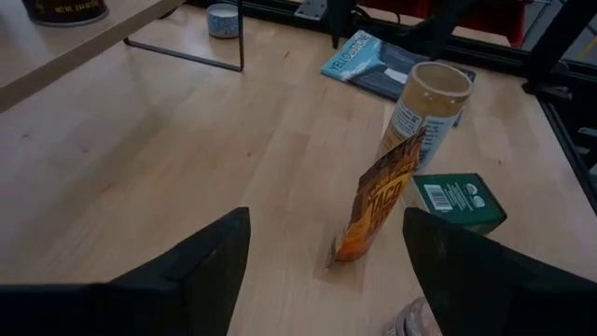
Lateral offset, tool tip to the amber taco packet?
Right: 4.4 cm
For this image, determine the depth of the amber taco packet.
20.0 cm
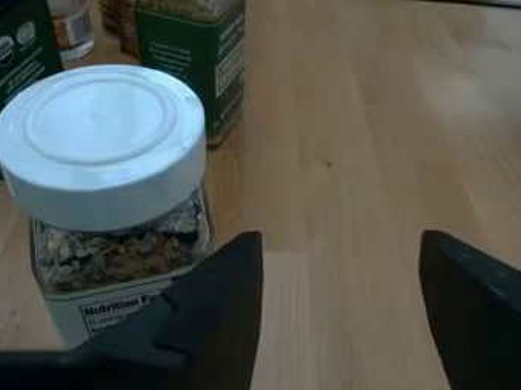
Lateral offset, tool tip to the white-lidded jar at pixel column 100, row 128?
Left: 5.3 cm
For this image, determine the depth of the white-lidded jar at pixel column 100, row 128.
10.7 cm
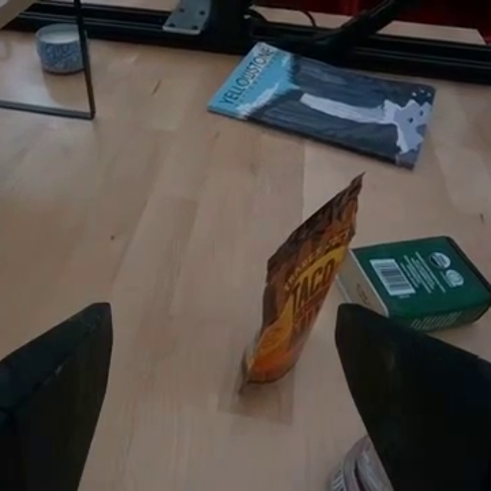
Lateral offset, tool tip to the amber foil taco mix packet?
Right: 4.4 cm
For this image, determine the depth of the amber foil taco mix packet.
20.1 cm
